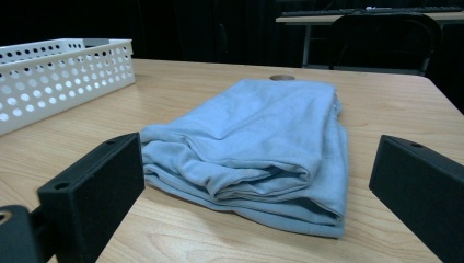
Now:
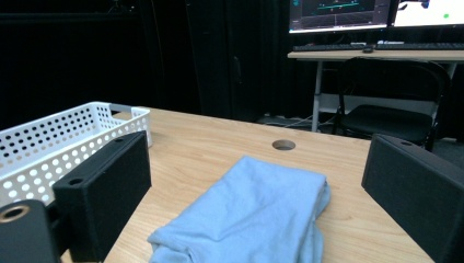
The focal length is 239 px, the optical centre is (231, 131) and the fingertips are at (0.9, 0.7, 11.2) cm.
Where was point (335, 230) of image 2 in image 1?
[352, 134]
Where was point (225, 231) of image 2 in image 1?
[229, 129]
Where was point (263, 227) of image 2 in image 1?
[276, 117]
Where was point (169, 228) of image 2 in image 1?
[160, 126]
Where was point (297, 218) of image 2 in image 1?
[316, 102]
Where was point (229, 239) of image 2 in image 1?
[234, 135]
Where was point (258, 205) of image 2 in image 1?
[266, 103]
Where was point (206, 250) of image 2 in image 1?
[208, 144]
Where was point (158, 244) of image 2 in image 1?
[147, 143]
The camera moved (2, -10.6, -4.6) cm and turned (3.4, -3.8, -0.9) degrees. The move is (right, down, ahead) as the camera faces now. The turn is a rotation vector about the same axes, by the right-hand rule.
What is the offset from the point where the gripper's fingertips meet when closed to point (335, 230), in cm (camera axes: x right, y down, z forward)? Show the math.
In image 1: (352, 134)
Lens distortion: small
Corrected for the turn = (352, 134) rotated by (-3.4, 3.8, 0.9) degrees = (373, 151)
Disparity in y = 151 - 230 = -79 px
Pixels from centre = 151 - 131 = 20 px
Depth = (focal length * move down - pixels from centre * move ahead) / disparity = (239 * (-10.6) - 20 * (-4.6)) / (-79) = (-2533.4 - (-92)) / (-79) = -2441.4 / (-79) = 30.9 cm
Right of the camera ≈ 13.6 cm
Down from the camera ≈ 13.0 cm
From the fingertips = (right, down, depth) - fingertips = (13.6, 13.0, 30.9) - (0.9, 0.7, 11.2) = (12.7, 12.3, 19.7) cm
Is that point where the fingertips would close? no
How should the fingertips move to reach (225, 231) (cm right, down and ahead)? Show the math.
In image 1: (229, 129)
Lens distortion: small
Corrected for the turn = (229, 129) rotated by (-3.4, 3.8, 0.9) degrees = (245, 143)
Disparity in y = 143 - 231 = -88 px
Pixels from centre = 143 - 131 = 12 px
Depth = (focal length * move down - pixels from centre * move ahead) / disparity = (239 * (-10.6) - 12 * (-4.6)) / (-88) = (-2533.4 - (-55.2)) / (-88) = -2478.2 / (-88) = 28.2 cm
Right of the camera = (x - centre x) * depth / focal length = (225 - 231) * 28.2 / 239 = -0.7 cm
Down from the camera = (y - centre y) * depth / focal length = (231 - 131) * 28.2 / 239 = 11.8 cm
From the fingertips = (right, down, depth) - fingertips = (-0.7, 11.8, 28.2) - (0.9, 0.7, 11.2) = (-1.6, 11.1, 17.0) cm
Is that point where the fingertips would close? no
